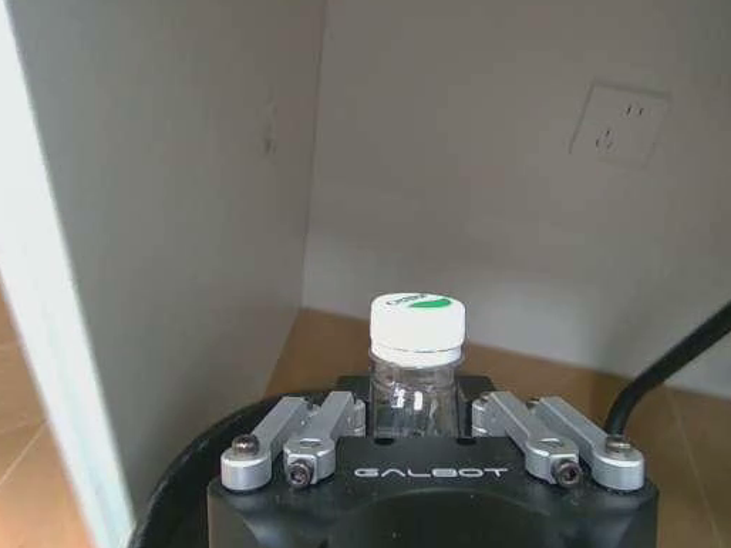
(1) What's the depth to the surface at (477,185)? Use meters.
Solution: About 0.624 m from the camera.
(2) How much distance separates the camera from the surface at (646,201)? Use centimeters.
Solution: It's roughly 60.4 cm from the lens.
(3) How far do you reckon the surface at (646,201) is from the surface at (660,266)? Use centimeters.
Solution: Approximately 9.1 cm.
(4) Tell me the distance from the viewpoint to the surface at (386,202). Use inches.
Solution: About 25.8 in.
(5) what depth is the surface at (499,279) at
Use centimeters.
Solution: Somewhere near 69.1 cm.
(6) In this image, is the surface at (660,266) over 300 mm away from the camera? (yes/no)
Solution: yes
